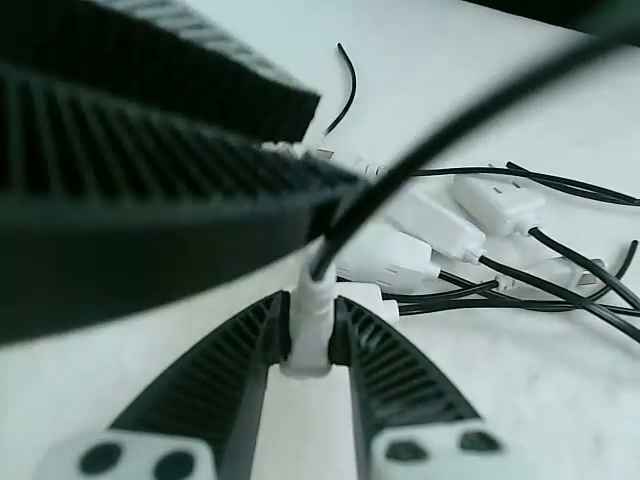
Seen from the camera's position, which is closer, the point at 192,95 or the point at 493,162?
the point at 192,95

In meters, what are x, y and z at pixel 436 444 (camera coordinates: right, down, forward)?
(0.017, 0.033, 0.074)

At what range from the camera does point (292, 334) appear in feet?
0.405

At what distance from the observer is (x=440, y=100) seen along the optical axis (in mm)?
350

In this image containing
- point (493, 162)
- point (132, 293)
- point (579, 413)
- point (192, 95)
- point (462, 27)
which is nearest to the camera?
point (132, 293)

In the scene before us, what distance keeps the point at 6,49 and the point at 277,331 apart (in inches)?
3.17

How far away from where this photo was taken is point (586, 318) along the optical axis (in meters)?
0.229

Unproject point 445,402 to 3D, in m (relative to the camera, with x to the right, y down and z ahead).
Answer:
(0.022, 0.031, 0.087)

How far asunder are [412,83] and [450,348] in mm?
230

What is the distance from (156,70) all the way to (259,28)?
39.6 centimetres

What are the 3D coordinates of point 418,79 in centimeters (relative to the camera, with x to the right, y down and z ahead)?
(7.2, -13.1, 36.9)

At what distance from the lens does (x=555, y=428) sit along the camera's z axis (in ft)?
0.649

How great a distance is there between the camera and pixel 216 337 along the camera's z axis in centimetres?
10.7

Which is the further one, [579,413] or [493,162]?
[493,162]

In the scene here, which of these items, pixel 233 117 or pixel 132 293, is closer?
pixel 132 293

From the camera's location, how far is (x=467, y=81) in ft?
1.199

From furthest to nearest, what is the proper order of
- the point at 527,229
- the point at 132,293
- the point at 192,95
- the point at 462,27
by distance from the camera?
1. the point at 462,27
2. the point at 527,229
3. the point at 192,95
4. the point at 132,293

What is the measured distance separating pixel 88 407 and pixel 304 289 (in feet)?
0.513

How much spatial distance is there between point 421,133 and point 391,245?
0.135 metres

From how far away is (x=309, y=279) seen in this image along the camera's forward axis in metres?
0.116

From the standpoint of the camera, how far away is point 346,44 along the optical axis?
407 mm

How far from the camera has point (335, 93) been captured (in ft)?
1.181

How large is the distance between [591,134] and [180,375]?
1.078 feet
